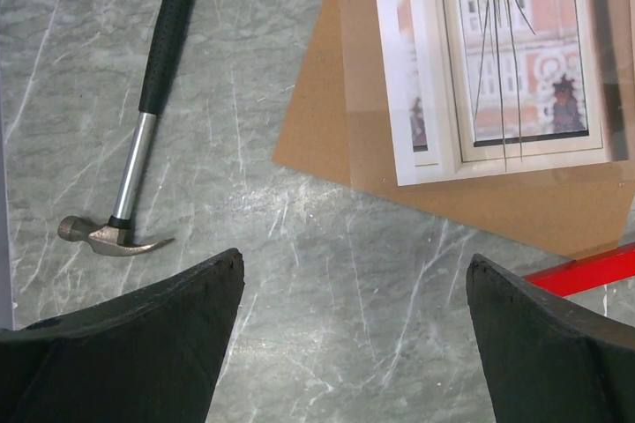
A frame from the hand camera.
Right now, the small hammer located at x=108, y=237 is two hundred forty-eight millimetres from the gripper tips.
